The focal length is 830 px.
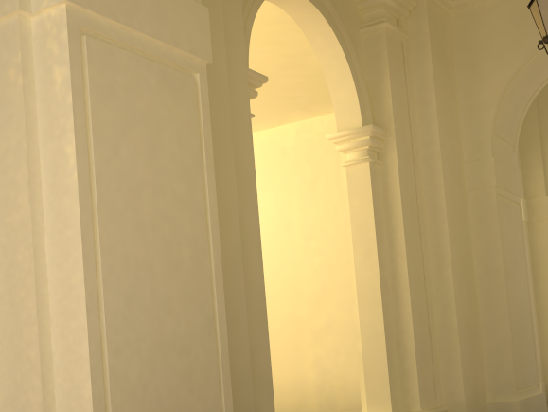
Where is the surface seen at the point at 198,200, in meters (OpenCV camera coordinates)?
(-0.54, -0.04, 5.93)

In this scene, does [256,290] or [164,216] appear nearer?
[164,216]

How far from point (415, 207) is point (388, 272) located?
1.08 m

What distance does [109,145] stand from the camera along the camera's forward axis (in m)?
5.24

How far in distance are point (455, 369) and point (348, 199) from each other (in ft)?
9.13

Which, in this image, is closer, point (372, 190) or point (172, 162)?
point (172, 162)

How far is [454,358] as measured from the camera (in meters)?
11.3

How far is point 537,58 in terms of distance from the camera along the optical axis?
40.9ft

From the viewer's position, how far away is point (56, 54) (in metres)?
5.14

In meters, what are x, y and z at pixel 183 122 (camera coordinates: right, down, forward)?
(-0.64, -0.58, 5.94)

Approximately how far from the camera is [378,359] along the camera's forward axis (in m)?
10.7

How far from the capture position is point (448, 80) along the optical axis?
491 inches

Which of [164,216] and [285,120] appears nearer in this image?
[164,216]

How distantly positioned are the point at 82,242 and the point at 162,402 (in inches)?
45.7

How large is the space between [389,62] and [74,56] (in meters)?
7.04

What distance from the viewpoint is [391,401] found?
34.5ft

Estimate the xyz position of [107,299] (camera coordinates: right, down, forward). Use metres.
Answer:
(-1.00, 0.57, 4.97)

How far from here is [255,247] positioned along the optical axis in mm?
7875

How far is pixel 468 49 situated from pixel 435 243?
3.15m

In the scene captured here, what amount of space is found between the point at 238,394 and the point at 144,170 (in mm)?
2270

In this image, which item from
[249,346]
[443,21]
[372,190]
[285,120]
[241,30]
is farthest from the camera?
[285,120]

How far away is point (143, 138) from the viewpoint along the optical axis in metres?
5.53

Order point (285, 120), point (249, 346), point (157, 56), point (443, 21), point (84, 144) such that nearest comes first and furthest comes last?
point (84, 144)
point (157, 56)
point (249, 346)
point (443, 21)
point (285, 120)
